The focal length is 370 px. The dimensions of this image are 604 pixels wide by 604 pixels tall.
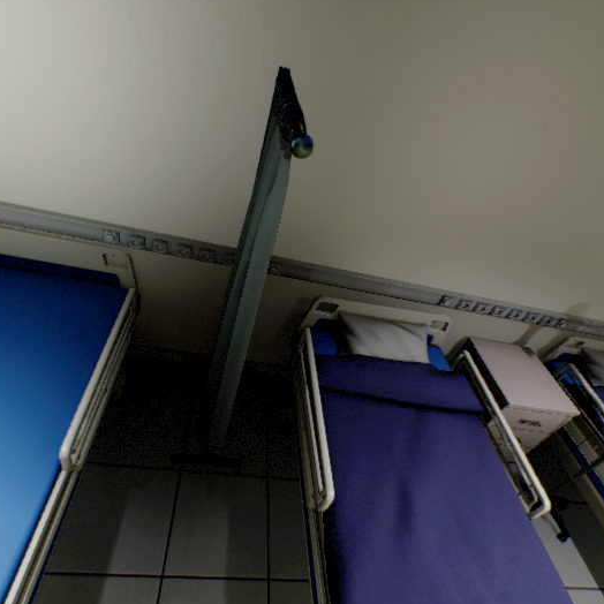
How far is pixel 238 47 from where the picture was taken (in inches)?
59.3

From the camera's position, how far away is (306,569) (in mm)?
1851

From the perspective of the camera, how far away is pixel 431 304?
2.48 meters

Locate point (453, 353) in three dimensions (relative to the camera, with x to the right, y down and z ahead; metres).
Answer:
(1.12, 0.38, 2.80)

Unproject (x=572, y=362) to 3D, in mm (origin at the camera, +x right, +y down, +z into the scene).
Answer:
(2040, 460, 2909)

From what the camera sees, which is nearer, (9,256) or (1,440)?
(1,440)

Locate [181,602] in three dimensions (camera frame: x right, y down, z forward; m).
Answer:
(-0.54, 1.34, 1.60)

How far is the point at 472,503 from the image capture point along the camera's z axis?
1695 millimetres

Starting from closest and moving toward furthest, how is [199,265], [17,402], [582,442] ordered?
[17,402] → [199,265] → [582,442]

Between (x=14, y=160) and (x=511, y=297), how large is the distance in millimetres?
2922

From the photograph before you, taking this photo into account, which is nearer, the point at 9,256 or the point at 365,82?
the point at 365,82

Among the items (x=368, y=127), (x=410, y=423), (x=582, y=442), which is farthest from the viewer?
(x=582, y=442)

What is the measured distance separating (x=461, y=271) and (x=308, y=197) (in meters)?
1.08

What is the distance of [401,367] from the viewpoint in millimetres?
2127

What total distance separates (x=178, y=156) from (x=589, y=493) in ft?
10.4

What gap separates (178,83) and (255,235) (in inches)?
32.6

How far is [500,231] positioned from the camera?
217 cm

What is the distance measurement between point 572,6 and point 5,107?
7.82 feet

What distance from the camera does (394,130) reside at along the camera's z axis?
5.81ft

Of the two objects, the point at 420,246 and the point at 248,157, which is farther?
the point at 420,246

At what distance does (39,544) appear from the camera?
48.1 inches

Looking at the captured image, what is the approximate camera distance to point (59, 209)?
185cm

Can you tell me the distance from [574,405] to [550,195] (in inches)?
57.0
